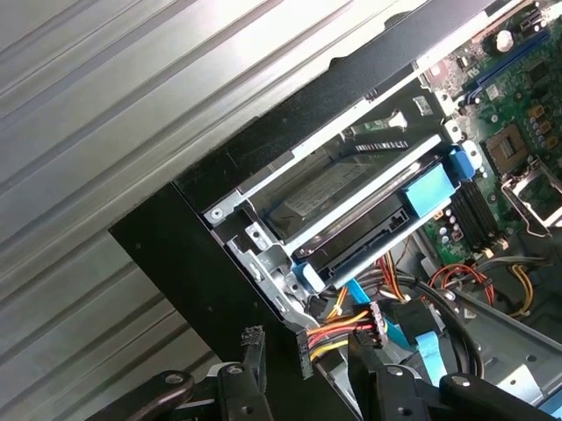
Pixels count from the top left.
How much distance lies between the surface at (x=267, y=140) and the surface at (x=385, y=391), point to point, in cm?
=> Around 10.8 cm.
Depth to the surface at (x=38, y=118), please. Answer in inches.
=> Close to 11.4 in.
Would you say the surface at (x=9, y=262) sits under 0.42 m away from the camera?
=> Yes
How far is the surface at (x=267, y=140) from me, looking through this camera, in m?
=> It's 0.156 m away.
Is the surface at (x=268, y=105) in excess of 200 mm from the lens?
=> Yes
